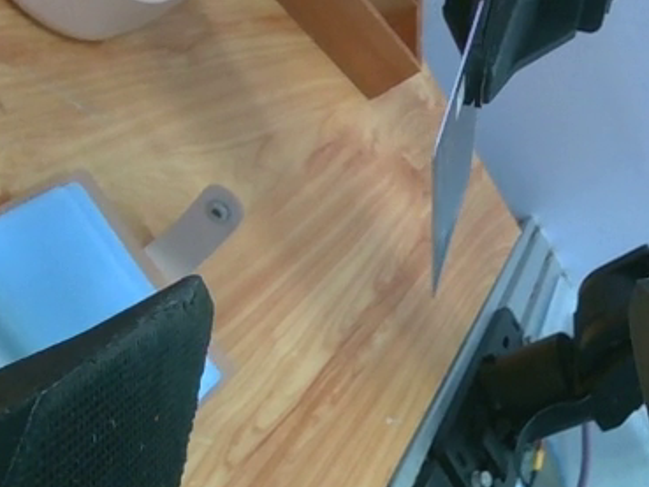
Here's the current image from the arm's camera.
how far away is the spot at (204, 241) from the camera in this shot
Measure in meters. 0.330 m
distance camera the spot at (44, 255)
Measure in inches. 11.0 in
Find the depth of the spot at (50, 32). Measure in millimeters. 341 mm
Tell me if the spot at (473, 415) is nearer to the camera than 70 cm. yes
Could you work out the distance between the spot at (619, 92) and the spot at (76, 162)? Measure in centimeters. 55.8 cm
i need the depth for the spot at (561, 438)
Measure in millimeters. 599 mm
